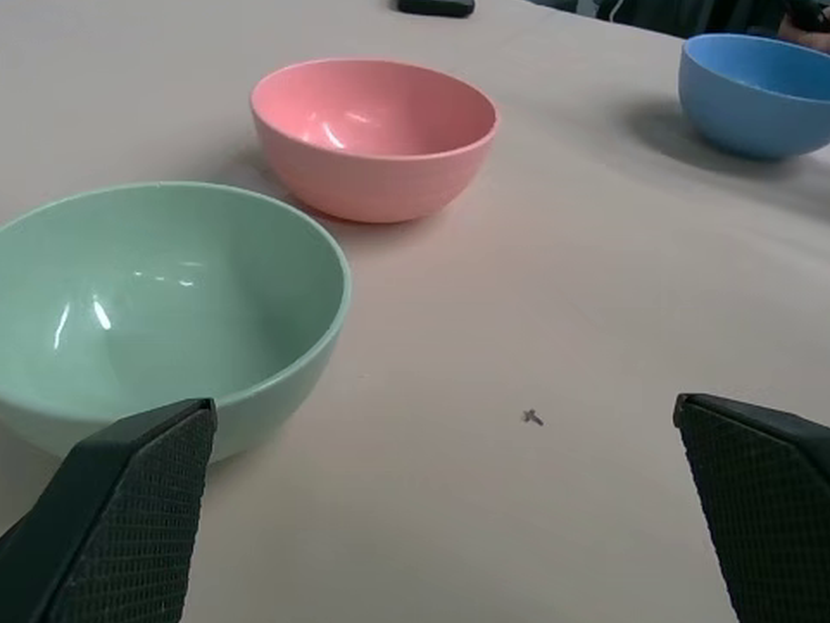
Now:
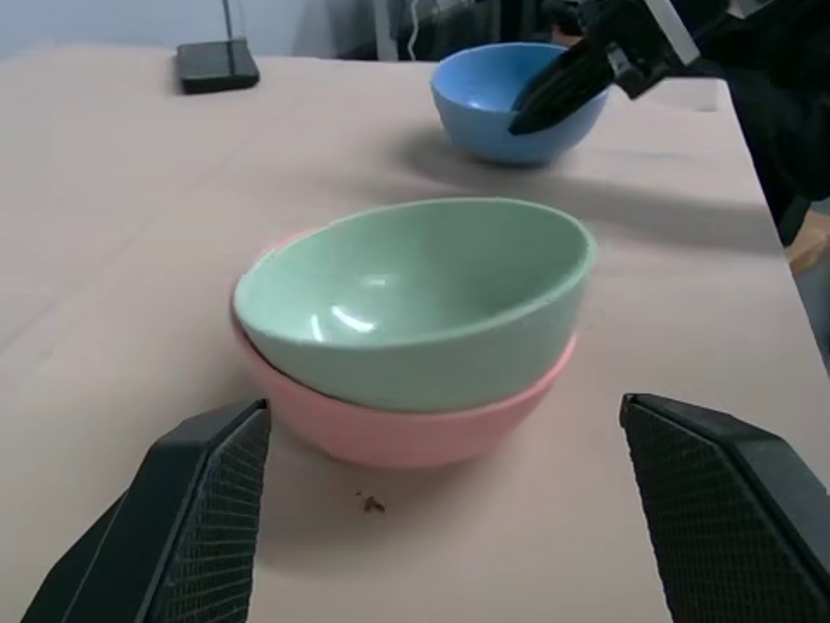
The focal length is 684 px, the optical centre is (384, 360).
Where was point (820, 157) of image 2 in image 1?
out of view
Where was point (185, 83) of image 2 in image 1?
[401, 0]
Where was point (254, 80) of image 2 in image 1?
[469, 10]
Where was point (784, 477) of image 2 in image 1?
on the gripper
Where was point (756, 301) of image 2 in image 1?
out of view
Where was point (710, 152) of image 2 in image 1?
out of view
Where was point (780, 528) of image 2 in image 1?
on the gripper
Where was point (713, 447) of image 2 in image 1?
on the gripper
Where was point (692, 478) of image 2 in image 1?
on the gripper
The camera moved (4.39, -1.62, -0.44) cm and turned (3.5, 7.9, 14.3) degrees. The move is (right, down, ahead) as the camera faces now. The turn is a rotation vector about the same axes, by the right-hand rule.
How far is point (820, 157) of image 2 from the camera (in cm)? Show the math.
Same point in image 1: out of view, so can't triangulate
Depth by eye ≈ 83.6 cm
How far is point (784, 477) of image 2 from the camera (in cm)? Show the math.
Same point in image 1: it moves with the camera, so can't triangulate
Depth by eye ≈ 7.0 cm
